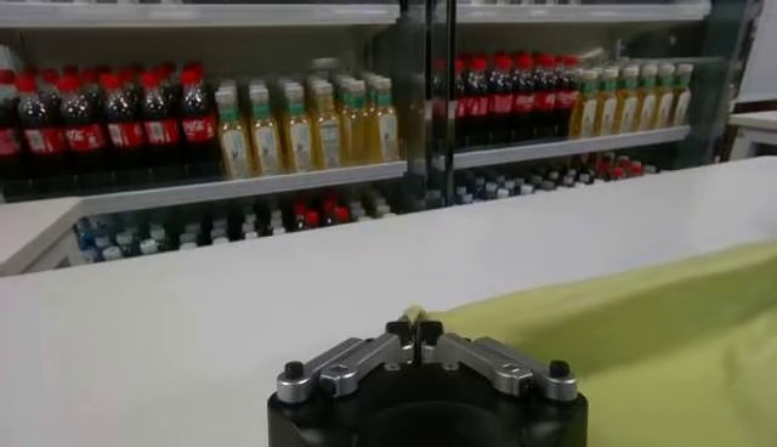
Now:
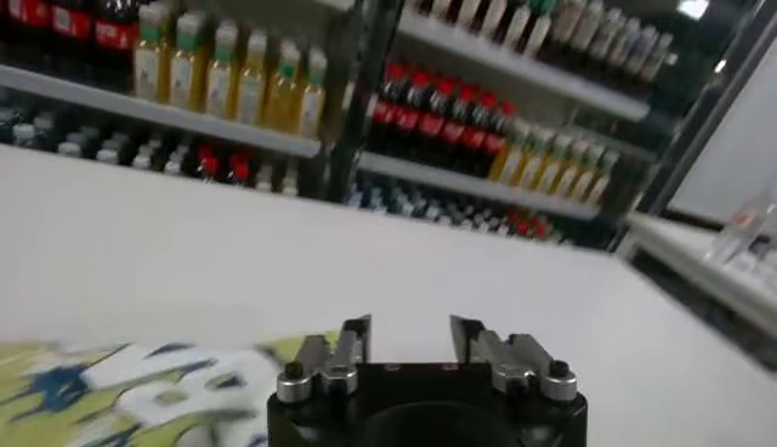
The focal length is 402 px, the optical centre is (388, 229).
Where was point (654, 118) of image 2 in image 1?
[720, 12]
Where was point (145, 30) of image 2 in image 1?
[224, 114]
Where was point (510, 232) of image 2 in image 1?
[605, 181]
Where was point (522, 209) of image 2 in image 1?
[603, 157]
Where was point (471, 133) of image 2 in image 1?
[542, 97]
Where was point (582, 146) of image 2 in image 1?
[651, 69]
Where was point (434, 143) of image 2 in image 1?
[509, 121]
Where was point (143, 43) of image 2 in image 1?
[226, 125]
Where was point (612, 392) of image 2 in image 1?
out of view
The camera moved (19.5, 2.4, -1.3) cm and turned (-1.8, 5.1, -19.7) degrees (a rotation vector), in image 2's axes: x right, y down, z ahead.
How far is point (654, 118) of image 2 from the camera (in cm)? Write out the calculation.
Same point in image 1: (720, 12)
Lens distortion: small
With the camera's turn undone = (720, 12) rotated by (1.8, -5.1, 19.7) degrees = (719, 124)
Parallax in x = 719 - 654 = 65 px
Pixels from centre = 719 - 388 = 331 px
Depth = (focal length * move right - pixels from centre * move ahead) / parallax = (402 * 19.5 - 331 * (-1.3)) / 65 = (7839 - (-430.3)) / 65 = 8269.3 / 65 = 127.2 cm
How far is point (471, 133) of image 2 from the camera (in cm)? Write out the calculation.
Same point in image 1: (542, 97)
Lens distortion: small
With the camera's turn undone = (542, 97) rotated by (1.8, -5.1, 19.7) degrees = (540, 140)
Parallax in x = 540 - 471 = 69 px
Pixels from centre = 540 - 388 = 152 px
Depth = (focal length * move right - pixels from centre * move ahead) / parallax = (402 * 19.5 - 152 * (-1.3)) / 69 = (7839 - (-197.6)) / 69 = 8036.6 / 69 = 116.5 cm
